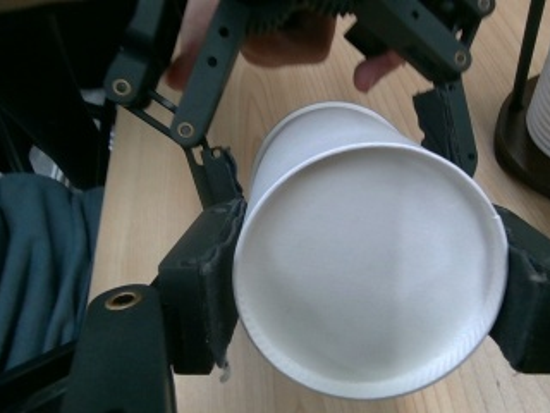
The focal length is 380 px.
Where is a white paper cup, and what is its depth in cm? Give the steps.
Pixel: (372, 253)
Opposite edges: (242, 229), (503, 282)
Size in pixels = √((503 − 242)² + (282 − 229)²) = 266 px
Real size ≈ 5.3 cm
Distance = focal length × real size / size in pixels = 380 × 5.3 / 266 = 7.6 cm
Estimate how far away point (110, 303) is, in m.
0.066
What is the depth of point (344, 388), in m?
0.076
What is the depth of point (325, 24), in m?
0.170
